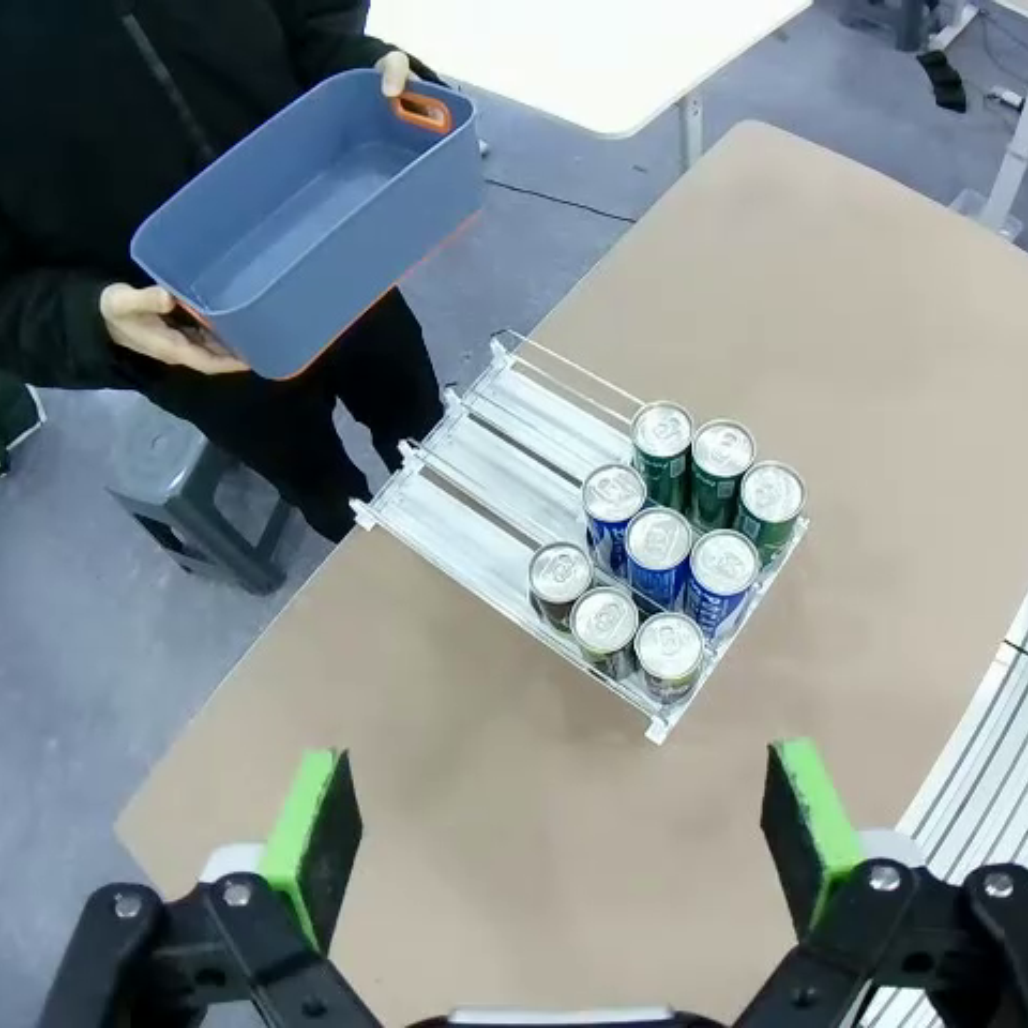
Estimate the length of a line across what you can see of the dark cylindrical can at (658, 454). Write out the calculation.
Real span ≈ 4.4 cm
Edges: (634, 453), (688, 457)
Span in the image = √((688 - 634)² + (457 - 453)²) = 54 px
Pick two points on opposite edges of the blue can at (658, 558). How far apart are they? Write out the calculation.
Real span ≈ 4.3 cm
Edges: (628, 558), (686, 558)
Span in the image = 686 - 628 = 58 px
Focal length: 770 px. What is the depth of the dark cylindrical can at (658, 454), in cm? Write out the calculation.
Distance from the camera = focal length × real span / span in the image = 770 × 4.4 / 54 = 62.7 cm
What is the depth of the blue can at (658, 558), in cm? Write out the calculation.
Distance from the camera = focal length × real span / span in the image = 770 × 4.3 / 58 = 57.1 cm
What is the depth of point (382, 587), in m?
0.748
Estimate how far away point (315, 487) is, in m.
1.134
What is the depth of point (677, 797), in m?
0.637
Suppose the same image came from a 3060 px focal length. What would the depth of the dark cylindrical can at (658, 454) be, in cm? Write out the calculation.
Distance from the camera = focal length × real span / span in the image = 3060 × 4.4 / 54 = 249.3 cm
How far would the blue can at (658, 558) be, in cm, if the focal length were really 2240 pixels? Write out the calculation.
Distance from the camera = focal length × real span / span in the image = 2240 × 4.3 / 58 = 166.1 cm
